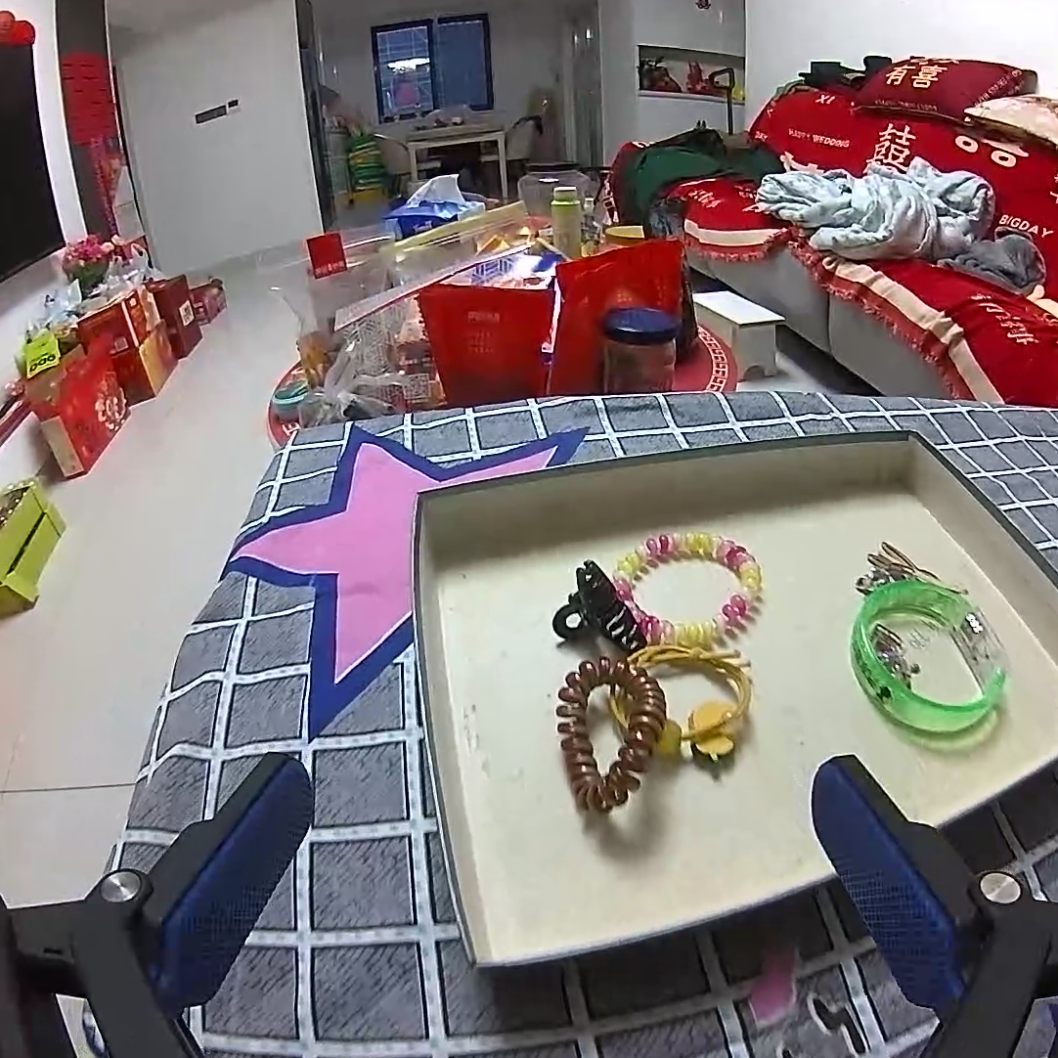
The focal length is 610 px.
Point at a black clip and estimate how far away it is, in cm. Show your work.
Position in the image: (595, 606)
Edge pixels: (563, 639), (620, 600)
Apparent size = sqrt((620 - 563)^2 + (639 - 600)^2) = 69 px
Real size: about 2.9 cm
Distance from the camera = focal length * real size / apparent size = 610 * 2.9 / 69 = 25.6 cm
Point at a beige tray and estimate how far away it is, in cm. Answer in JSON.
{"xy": [546, 880], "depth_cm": 18.0}
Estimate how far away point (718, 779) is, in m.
0.201
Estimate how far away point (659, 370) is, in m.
0.703
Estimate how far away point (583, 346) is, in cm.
67.4
